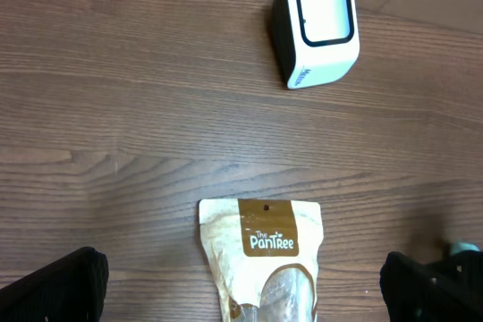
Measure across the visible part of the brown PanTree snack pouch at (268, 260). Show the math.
Physical size: about 12.7 cm
Edge pixels: (208, 260), (316, 260)
Apparent size = 316 - 208 = 108 px
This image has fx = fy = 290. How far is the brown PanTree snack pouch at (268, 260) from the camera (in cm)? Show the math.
Distance = focal length * physical size / apparent size = 290 * 12.7 / 108 = 34.1 cm
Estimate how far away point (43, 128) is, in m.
0.31
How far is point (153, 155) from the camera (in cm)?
33.3
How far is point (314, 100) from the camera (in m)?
0.40
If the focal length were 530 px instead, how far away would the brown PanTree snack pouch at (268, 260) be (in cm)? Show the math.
Distance = focal length * physical size / apparent size = 530 * 12.7 / 108 = 62.3 cm
